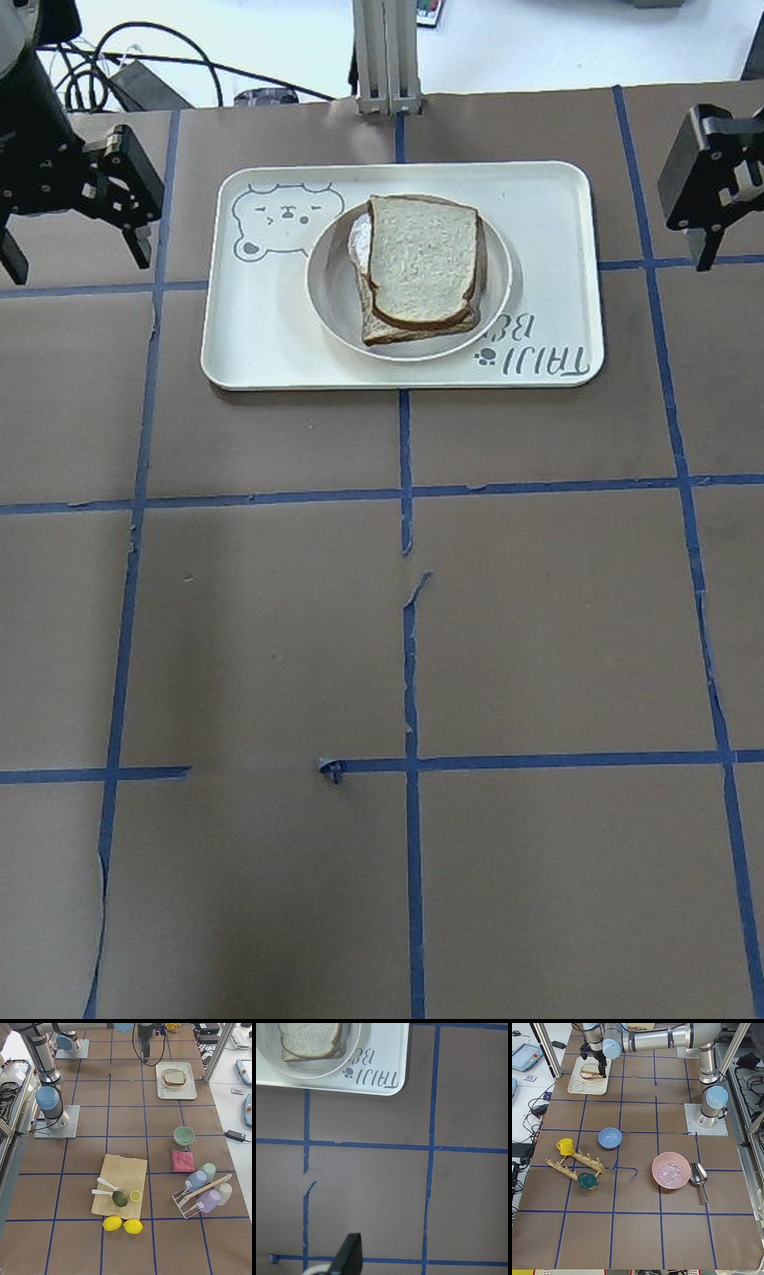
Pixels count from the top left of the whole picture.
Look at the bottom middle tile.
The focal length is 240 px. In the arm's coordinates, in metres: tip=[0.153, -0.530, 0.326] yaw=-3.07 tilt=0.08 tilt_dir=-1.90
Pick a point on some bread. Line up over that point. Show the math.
Bread: pixel (310, 1035)
Spot straight below the gripper: (417, 1172)
Gap right in the picture ≈ -0.181 m
Gap up in the picture ≈ 0.248 m
Picture right, in the arm's axes = (cos(yaw), sin(yaw)) = (cos(-3.07), sin(-3.07)) = (-0.997, -0.072)
Picture up, in the arm's axes = (-sin(yaw), cos(yaw)) = (0.072, -0.997)
Move = gap right × picture right + gap up × picture up = -0.181 × (-0.997, -0.072) + 0.248 × (0.072, -0.997) = (0.198, -0.234) m
New position = tip + move = (0.153, -0.530) + (0.198, -0.234) = (0.351, -0.764) m
Length of the move = √(0.198² + (-0.234)²) = 0.307 m
Lined up already (within 0.02 m)? 0.307 ≥ 0.02, so no
